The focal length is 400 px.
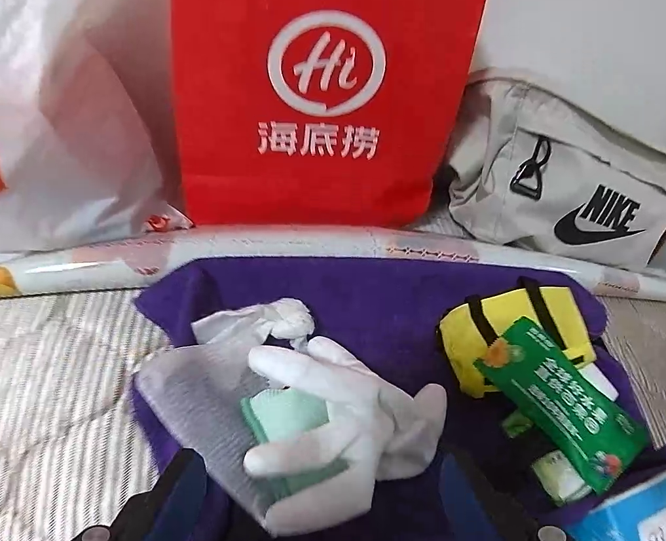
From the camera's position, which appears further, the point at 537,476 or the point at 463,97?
the point at 463,97

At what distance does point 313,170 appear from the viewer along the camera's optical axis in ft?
1.098

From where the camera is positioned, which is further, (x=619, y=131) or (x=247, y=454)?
(x=619, y=131)

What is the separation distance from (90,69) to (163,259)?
0.516 feet

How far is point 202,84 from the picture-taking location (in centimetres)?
27.0

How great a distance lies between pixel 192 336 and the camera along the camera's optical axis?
0.229 m

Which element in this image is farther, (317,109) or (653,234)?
(653,234)

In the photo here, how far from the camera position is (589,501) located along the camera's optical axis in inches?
6.93

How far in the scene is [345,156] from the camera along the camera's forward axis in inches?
12.94

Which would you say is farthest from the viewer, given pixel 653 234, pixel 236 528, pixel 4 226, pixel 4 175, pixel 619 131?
pixel 653 234

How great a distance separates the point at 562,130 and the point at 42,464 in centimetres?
50.0

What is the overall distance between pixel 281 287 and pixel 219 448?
0.133 m

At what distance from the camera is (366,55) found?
0.886ft

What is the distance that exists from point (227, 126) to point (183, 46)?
7.7cm

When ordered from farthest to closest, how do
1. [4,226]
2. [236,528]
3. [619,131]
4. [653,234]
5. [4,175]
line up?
[653,234], [619,131], [4,226], [4,175], [236,528]

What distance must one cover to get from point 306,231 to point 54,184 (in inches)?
7.82

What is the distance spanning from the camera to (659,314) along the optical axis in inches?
15.87

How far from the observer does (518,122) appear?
0.337 m

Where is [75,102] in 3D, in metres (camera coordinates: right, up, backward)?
(-0.172, 0.126, -0.219)

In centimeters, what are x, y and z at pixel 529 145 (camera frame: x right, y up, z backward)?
(18.5, 12.7, -34.1)

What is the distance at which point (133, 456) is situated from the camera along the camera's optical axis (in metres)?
0.200

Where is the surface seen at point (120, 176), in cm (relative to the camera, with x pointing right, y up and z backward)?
(-16.6, 8.2, -28.3)

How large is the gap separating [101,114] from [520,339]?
1.099ft
